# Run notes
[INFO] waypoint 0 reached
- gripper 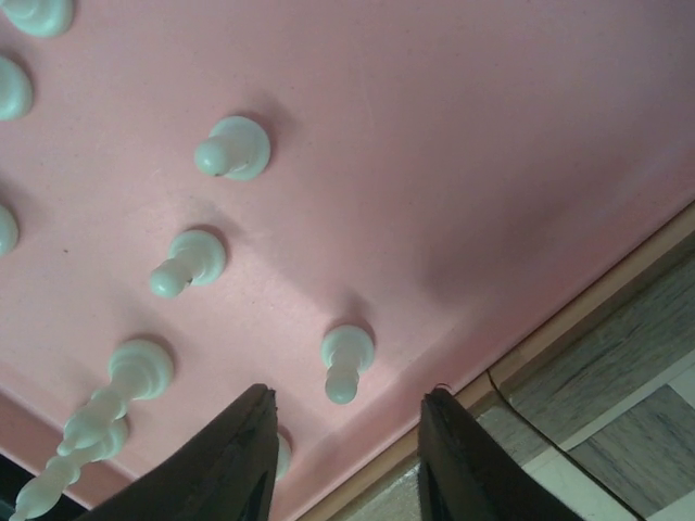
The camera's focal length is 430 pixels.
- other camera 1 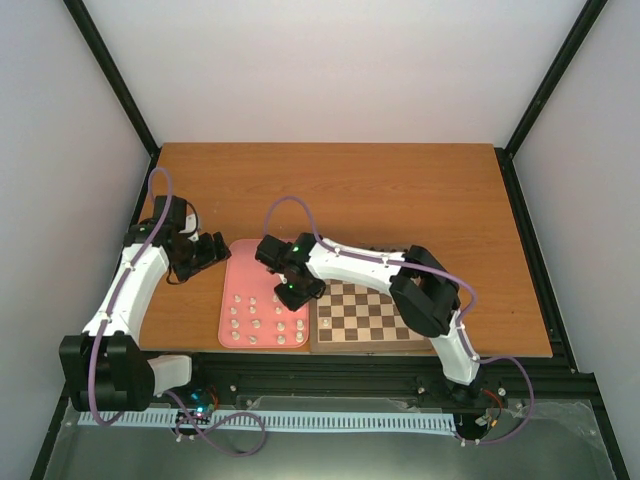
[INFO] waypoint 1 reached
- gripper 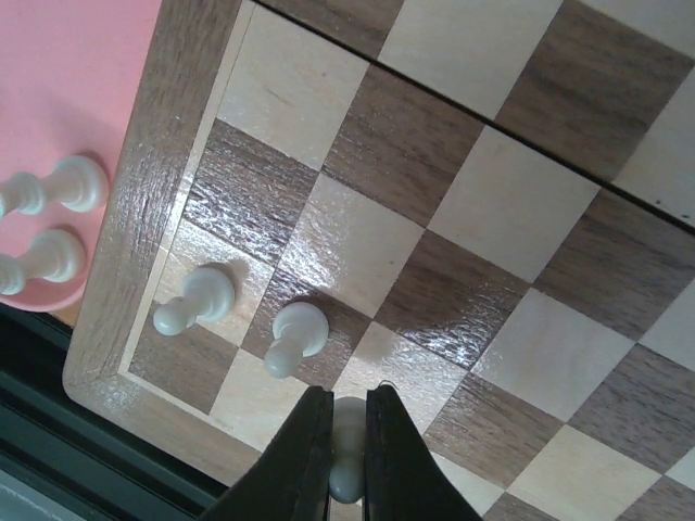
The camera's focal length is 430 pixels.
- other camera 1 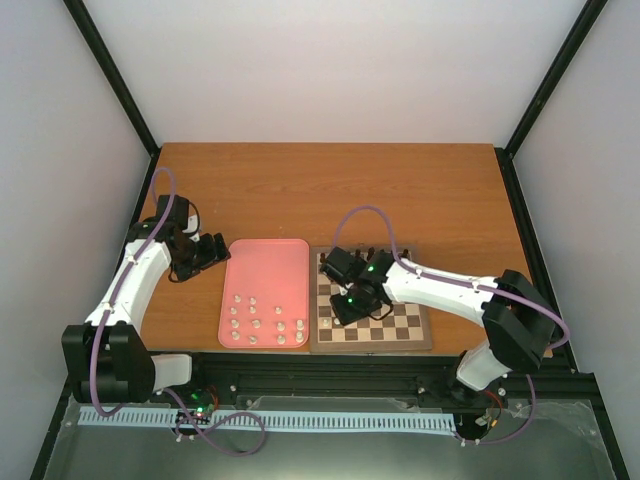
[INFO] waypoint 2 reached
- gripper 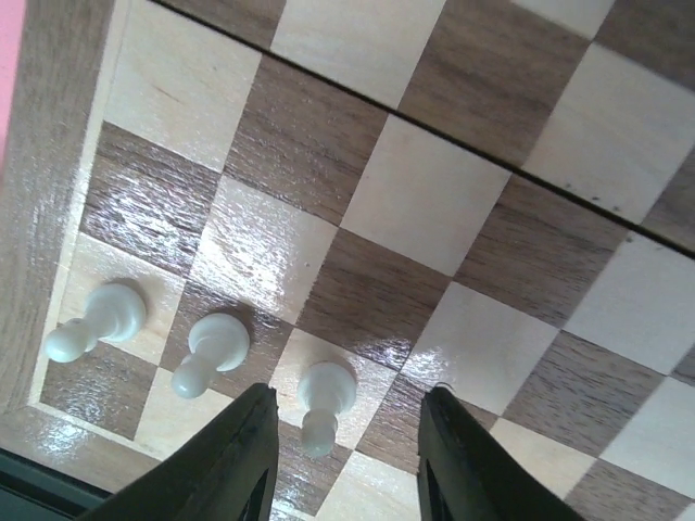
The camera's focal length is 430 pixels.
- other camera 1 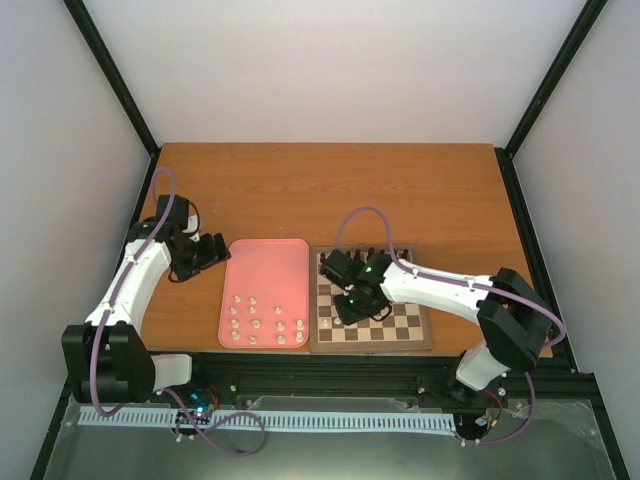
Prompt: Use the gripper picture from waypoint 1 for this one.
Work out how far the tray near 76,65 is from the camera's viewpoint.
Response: Maybe 5.3 inches.

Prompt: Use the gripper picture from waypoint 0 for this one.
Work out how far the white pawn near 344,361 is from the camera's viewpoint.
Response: Approximately 4.6 inches.

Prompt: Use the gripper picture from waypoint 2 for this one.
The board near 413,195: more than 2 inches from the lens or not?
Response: Yes.

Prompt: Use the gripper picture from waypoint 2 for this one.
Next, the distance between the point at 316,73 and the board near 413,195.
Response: ~1.4 inches

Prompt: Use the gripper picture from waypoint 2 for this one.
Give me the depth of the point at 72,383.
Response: Around 4.9 inches.

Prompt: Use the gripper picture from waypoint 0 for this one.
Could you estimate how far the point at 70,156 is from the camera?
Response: 4.5 inches from the camera.

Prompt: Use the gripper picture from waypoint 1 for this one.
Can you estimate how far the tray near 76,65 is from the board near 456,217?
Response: I'd say 5.1 inches.

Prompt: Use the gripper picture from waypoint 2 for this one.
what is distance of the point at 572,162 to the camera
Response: 3.7 inches from the camera.

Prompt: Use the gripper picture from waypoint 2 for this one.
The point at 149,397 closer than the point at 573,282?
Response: No.

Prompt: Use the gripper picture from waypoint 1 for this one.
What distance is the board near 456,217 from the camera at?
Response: About 4.2 inches.

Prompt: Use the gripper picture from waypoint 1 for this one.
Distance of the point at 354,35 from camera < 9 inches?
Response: Yes.

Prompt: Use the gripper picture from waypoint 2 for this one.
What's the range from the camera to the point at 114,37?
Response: Somewhere near 3.7 inches.

